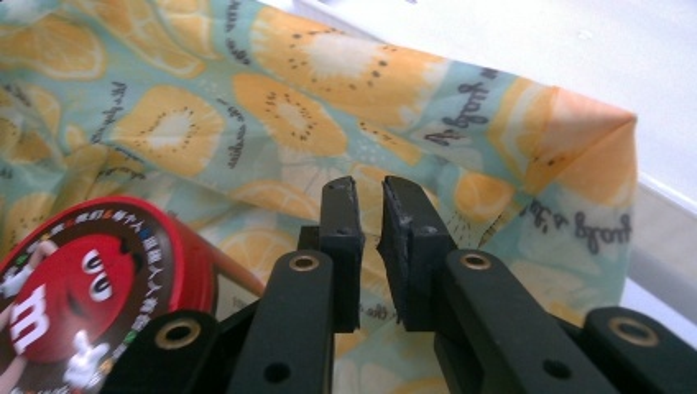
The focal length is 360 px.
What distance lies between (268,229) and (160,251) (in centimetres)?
7.9

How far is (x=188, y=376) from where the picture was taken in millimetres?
49

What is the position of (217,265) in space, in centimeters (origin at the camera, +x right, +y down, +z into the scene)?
(-4.1, 2.2, 11.3)

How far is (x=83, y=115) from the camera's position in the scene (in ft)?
0.544

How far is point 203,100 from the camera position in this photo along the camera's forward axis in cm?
15.9

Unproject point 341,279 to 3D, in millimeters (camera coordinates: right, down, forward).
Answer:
(-1, 18, 77)

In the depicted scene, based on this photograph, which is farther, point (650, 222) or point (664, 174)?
point (664, 174)

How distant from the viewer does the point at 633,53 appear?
19.5 centimetres

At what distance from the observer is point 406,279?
0.257 feet

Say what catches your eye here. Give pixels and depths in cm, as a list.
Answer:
- can (87,271): 9.7 cm

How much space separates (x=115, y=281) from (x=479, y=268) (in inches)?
3.60

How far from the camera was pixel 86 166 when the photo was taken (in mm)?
175

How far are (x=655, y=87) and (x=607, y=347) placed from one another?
7.52 inches

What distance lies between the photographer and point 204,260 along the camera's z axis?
0.358 feet

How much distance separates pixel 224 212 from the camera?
0.182 metres

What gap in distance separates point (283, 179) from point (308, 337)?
116 mm

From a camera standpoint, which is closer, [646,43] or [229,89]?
[229,89]
